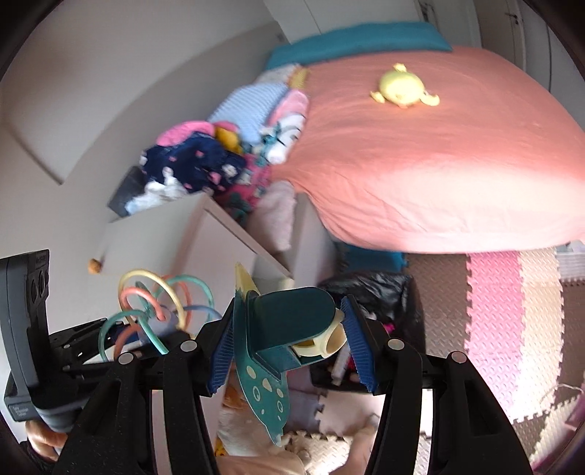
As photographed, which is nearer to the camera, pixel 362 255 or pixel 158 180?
pixel 158 180

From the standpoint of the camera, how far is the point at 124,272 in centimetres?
32.2

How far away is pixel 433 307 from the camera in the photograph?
70.5cm

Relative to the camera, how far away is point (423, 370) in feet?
0.20

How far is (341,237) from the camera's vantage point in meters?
0.81

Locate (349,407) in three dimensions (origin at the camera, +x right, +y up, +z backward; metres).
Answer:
(0.214, -0.604, -0.663)

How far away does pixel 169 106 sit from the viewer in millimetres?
685

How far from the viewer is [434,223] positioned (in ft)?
2.03

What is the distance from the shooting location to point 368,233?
2.446ft

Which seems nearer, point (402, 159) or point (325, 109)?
point (402, 159)

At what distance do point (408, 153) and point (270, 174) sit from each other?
1.406ft

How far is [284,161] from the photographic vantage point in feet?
2.28

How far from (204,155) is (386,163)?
0.49 m

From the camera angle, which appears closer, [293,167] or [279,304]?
[279,304]

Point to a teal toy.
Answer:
(288, 329)

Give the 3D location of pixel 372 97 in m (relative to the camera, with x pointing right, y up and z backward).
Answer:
(0.330, 0.613, -0.735)

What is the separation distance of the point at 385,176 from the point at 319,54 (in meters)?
1.26

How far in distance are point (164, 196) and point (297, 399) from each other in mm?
861
